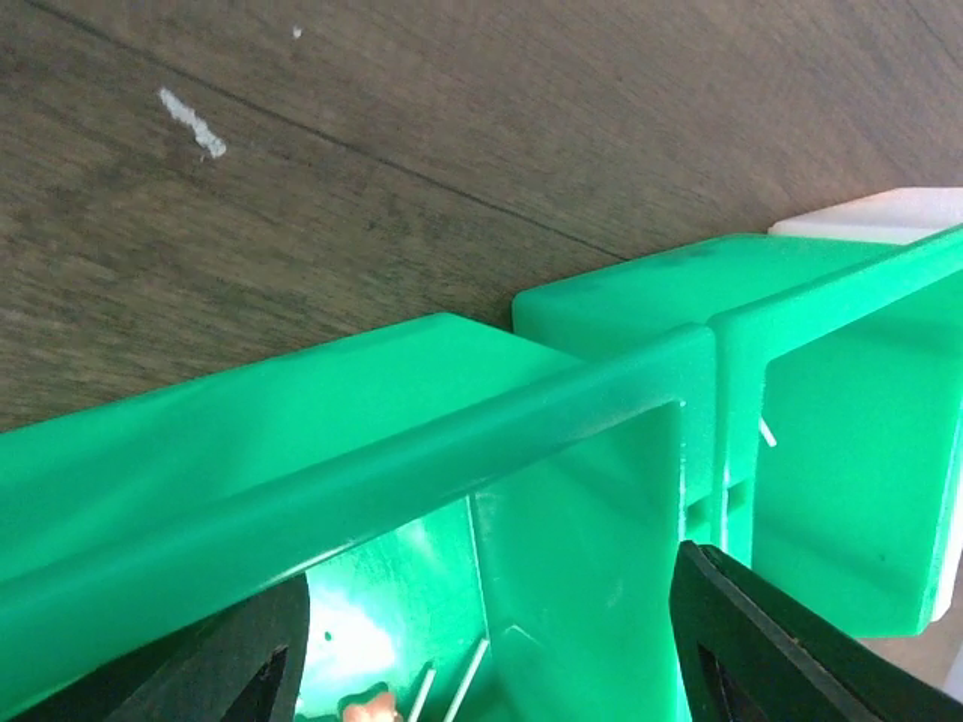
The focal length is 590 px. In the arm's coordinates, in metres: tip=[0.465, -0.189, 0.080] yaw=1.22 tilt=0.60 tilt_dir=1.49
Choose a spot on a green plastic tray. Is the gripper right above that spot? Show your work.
Green plastic tray: at (467, 482)
Where the gripper would land: (341, 440)
Offset right in the image ≈ -0.009 m, ignoring height (the point only appears right of the landing spot because of the viewpoint)
Offset up in the image ≈ 0.024 m, ignoring height (the point only appears below the landing spot because of the viewpoint)
Image right, in the arm's axes = (cos(yaw), sin(yaw)) = (cos(1.22), sin(1.22)) = (0.344, 0.939)
Image up, in the arm's axes = (-sin(yaw), cos(yaw)) = (-0.939, 0.344)
Move = offset right × image right + offset up × image up = -0.009 × (0.344, 0.939) + 0.024 × (-0.939, 0.344) = (-0.026, 0.000) m
Goal = tip + move = (0.465, -0.189) + (-0.026, 0.000) = (0.439, -0.189) m
Distance to move = √((-0.026)² + 0.000²) = 0.026 m
Lined up (within 0.02 m)? 0.026 ≥ 0.02, so no
